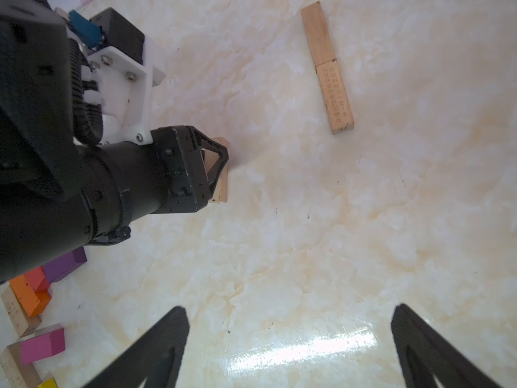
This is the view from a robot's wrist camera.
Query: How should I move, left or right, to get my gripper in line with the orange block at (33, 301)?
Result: left
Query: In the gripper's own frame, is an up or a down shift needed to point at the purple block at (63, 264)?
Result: down
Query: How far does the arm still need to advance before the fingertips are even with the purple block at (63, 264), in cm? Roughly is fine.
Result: 17 cm
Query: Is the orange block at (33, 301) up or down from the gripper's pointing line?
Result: down
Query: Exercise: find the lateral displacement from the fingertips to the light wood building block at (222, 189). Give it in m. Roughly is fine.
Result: left 0.08 m
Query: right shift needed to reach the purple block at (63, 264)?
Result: no
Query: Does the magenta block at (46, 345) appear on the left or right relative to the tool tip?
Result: left
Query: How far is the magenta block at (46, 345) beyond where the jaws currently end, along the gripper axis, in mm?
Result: 116 mm
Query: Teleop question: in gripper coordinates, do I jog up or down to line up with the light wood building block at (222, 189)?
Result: down
